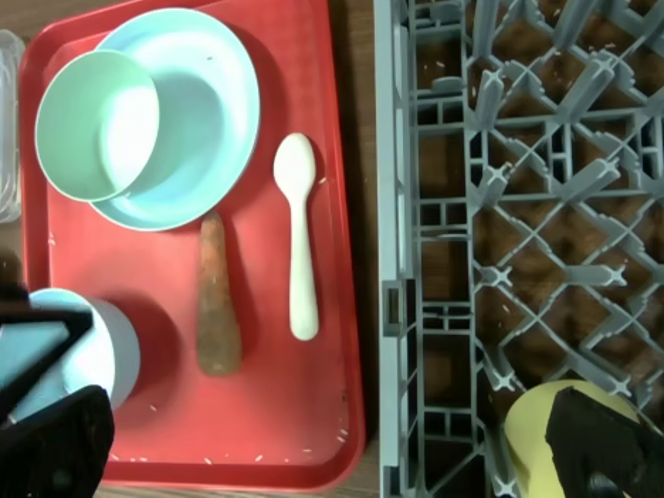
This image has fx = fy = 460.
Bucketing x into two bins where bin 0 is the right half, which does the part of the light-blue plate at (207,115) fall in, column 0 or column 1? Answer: column 1
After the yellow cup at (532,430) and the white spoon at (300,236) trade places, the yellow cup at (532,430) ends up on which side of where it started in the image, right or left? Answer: left
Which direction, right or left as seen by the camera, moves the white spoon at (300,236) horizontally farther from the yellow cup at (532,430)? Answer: left
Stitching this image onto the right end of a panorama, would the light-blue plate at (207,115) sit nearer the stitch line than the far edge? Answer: yes
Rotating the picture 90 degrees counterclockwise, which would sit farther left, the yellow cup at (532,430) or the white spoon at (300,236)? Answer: the white spoon
